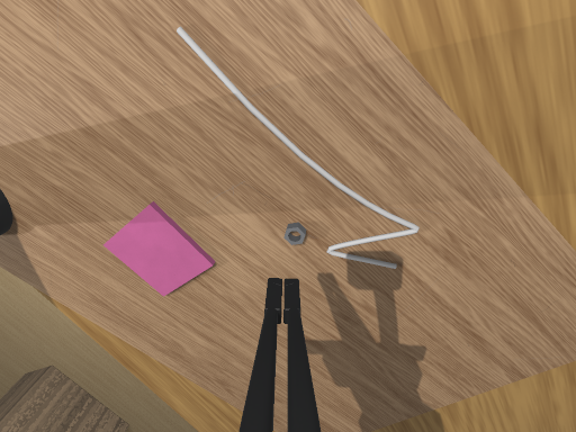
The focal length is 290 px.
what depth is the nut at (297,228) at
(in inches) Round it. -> The camera is 9 inches from the nut at (297,228).
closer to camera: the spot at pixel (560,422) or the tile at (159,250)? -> The tile at (159,250) is closest.
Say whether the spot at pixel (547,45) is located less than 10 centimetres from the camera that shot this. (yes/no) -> no
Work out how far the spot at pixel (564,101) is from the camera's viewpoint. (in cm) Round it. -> It's 17 centimetres away.
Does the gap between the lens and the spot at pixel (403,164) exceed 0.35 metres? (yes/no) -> no
